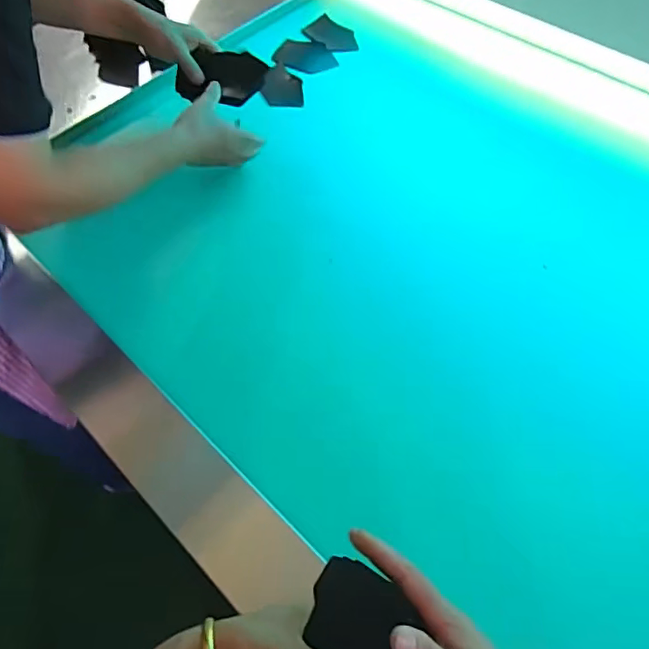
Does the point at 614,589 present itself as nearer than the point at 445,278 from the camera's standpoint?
Yes

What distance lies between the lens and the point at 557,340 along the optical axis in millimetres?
858

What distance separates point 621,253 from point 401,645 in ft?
2.470

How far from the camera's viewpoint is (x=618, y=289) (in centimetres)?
83.1

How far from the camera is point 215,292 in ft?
2.907

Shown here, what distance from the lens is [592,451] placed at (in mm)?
791

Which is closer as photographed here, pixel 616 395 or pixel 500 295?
pixel 616 395

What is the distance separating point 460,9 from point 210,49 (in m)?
0.627

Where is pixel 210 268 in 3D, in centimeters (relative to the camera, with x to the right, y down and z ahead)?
(-19.8, -9.7, 87.8)

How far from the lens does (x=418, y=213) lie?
0.938 meters

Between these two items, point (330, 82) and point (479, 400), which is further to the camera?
point (330, 82)

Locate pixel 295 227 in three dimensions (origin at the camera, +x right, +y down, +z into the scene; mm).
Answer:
(-53, -176, 924)

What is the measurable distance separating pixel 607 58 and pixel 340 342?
80.2 cm

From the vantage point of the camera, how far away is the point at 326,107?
0.984 m

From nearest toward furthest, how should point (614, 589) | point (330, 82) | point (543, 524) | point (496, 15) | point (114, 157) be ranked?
point (114, 157) → point (614, 589) → point (543, 524) → point (330, 82) → point (496, 15)

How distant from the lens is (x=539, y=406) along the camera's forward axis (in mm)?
850

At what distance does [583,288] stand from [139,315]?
0.736m

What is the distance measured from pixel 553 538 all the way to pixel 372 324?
454mm

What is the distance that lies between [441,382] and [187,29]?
755 mm

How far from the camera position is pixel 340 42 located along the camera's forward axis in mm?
1087

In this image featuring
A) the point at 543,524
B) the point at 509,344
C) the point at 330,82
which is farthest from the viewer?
the point at 330,82

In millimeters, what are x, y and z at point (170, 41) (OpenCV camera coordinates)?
(-259, -475, 850)

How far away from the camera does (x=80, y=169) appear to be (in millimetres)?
602
